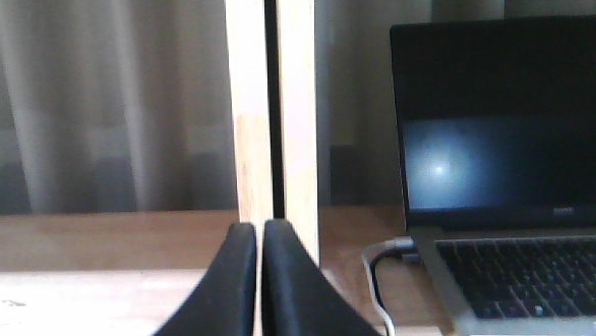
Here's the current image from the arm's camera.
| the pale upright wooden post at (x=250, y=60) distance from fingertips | 147 mm |
